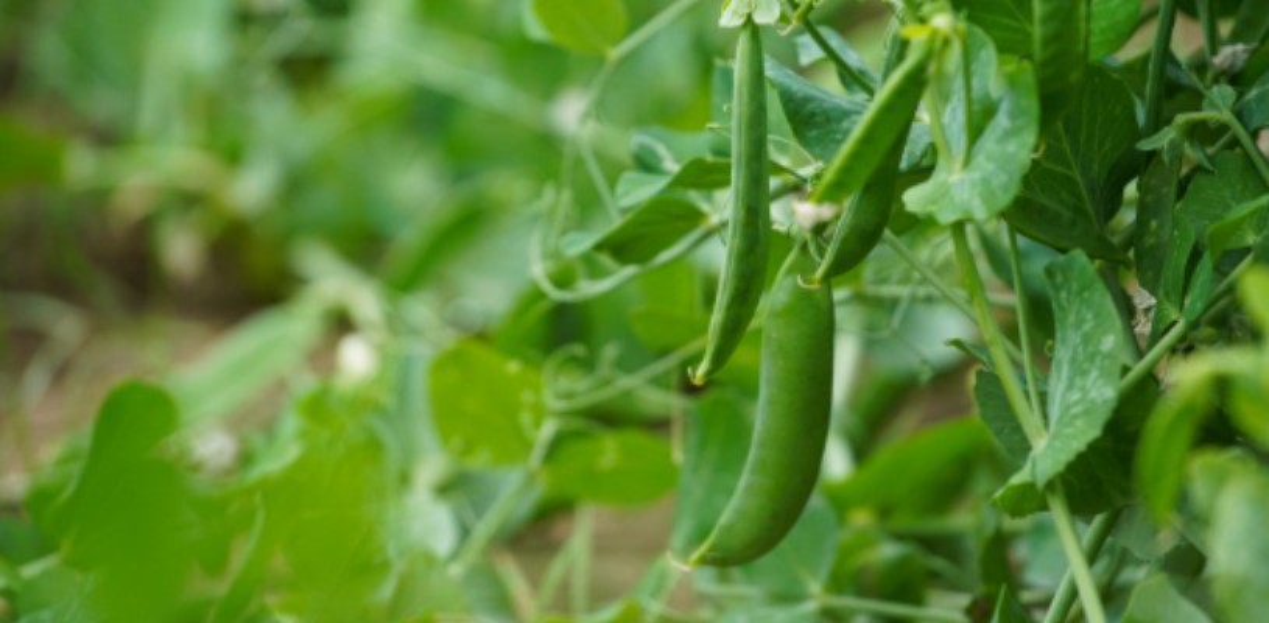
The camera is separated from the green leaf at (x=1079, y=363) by 48.8 cm.
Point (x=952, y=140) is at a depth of 48.6 cm.
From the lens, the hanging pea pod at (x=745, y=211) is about 49.3 cm away.
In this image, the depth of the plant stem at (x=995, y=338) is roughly 49.3 cm.
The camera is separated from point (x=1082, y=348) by 48.9 cm.
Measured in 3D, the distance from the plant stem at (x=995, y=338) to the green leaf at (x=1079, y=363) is 1.9 cm.
